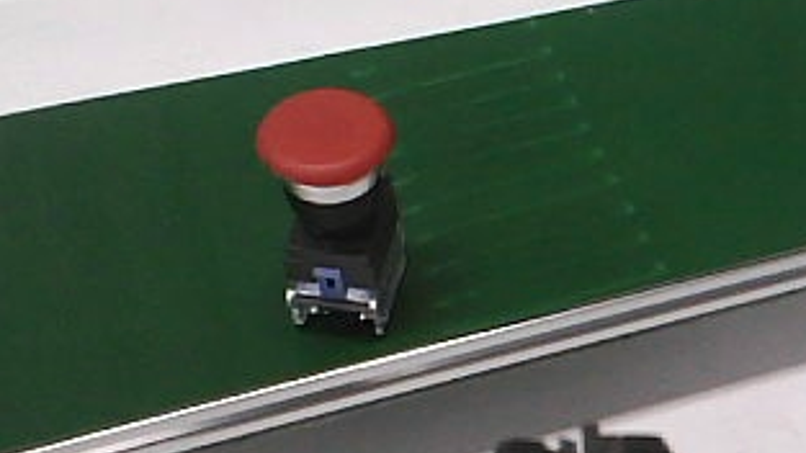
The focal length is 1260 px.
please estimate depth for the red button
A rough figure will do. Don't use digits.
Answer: thirty-four centimetres
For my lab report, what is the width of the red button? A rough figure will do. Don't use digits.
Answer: four centimetres
